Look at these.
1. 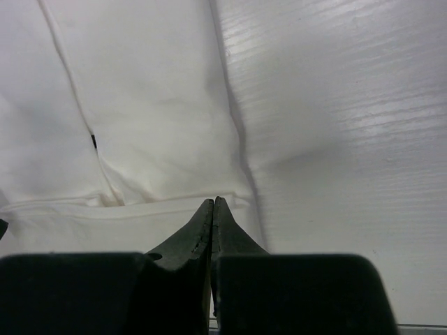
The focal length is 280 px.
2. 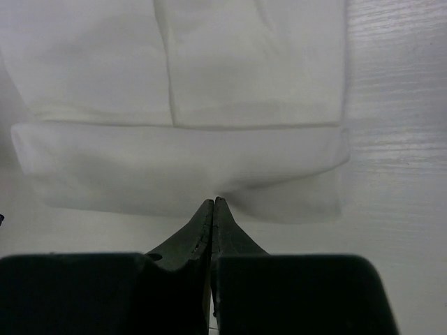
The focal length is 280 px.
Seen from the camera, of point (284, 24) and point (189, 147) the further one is point (189, 147).
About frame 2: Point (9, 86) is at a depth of 23.3 centimetres.
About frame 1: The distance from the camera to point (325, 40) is 14.0 centimetres.
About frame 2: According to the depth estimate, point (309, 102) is 16.5 centimetres from the camera.
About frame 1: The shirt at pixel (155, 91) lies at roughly 17.4 centimetres from the camera.
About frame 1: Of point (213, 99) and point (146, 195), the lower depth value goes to point (213, 99).
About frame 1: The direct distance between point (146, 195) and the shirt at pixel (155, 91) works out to 7.6 centimetres.
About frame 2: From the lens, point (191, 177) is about 19.7 centimetres away.
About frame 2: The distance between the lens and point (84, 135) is 21.0 centimetres.
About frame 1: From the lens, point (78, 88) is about 18.9 centimetres away.
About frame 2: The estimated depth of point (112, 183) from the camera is 21.7 centimetres.
